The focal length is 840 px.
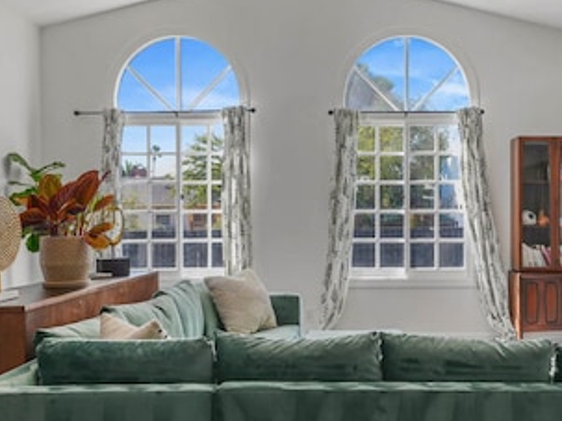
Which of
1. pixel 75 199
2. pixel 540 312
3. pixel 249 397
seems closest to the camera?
pixel 249 397

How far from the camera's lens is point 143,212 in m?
7.73

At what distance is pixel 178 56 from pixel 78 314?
3.97 meters

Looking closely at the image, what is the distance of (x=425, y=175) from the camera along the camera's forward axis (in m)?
7.46

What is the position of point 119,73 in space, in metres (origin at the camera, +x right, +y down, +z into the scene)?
(-1.42, -1.22, 7.75)

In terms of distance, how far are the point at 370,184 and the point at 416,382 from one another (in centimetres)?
473

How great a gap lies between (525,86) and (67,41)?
4.09m

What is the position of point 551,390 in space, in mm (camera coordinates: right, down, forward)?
(896, 597, 2705)

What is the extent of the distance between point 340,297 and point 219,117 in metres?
1.92

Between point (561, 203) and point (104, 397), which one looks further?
point (561, 203)

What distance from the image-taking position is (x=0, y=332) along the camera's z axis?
11.5 feet

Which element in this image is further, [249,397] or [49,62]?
[49,62]

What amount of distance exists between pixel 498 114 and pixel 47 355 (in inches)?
206

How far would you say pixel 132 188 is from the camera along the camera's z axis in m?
7.74

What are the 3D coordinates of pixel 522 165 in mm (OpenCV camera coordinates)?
(2023, -376, 6914)

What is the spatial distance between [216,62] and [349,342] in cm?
512

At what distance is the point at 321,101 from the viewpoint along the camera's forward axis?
7449 mm

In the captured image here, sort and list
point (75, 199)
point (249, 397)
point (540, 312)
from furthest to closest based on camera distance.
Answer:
point (540, 312)
point (75, 199)
point (249, 397)

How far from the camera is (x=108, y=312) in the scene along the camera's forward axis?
146 inches

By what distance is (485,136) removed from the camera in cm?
727

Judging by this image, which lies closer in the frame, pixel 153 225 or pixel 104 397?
pixel 104 397

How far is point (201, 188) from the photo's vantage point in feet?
25.2

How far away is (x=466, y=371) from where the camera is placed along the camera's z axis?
2.84 m
